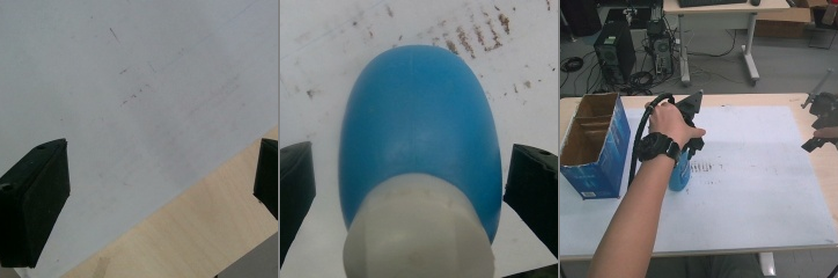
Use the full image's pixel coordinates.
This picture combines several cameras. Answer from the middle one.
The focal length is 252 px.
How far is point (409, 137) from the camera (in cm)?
5.6
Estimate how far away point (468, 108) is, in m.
0.060
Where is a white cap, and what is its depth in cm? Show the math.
Pixel: (419, 238)
Opposite edges: (352, 225), (481, 225)
Size in the image = 481 - 352 = 129 px
True size ~ 2.3 cm
Depth = focal length * true size / size in the image = 252 * 2.3 / 129 = 4.5 cm
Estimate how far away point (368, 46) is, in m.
0.223
